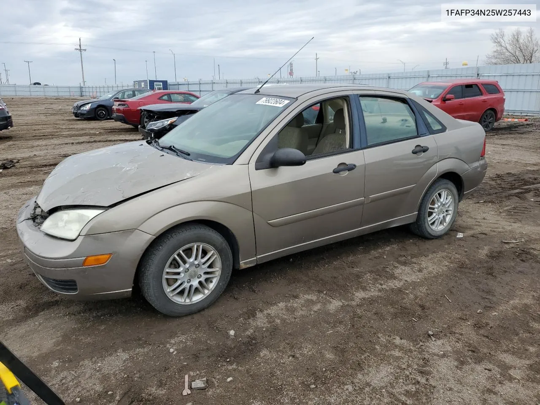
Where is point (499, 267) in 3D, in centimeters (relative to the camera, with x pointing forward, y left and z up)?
(418, -222, -63)

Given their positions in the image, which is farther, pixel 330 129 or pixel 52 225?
pixel 330 129

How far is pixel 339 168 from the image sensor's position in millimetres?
3816

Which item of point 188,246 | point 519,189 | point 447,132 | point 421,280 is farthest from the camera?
point 519,189

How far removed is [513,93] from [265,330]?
850 inches

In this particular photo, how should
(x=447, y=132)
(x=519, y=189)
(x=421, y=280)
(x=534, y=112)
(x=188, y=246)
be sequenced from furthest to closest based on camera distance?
(x=534, y=112)
(x=519, y=189)
(x=447, y=132)
(x=421, y=280)
(x=188, y=246)

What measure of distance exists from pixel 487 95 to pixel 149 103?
11.6m

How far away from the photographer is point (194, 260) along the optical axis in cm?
324

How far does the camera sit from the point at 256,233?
3480mm

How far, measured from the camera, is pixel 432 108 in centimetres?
473

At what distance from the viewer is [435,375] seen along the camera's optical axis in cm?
268

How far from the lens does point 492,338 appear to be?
120 inches

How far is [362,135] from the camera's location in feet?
13.3

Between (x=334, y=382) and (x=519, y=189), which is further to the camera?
(x=519, y=189)

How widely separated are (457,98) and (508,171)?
579cm

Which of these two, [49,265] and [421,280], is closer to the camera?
[49,265]

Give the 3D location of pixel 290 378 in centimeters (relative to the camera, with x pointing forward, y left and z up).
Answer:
(264, -13, -108)

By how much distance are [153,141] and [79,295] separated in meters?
1.83

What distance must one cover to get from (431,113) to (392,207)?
46.2 inches

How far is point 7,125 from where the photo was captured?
12586mm

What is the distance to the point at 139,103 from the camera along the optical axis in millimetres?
15383

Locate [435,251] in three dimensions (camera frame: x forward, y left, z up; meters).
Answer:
(4.59, -1.76, -0.52)

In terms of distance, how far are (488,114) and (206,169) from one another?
1394 cm
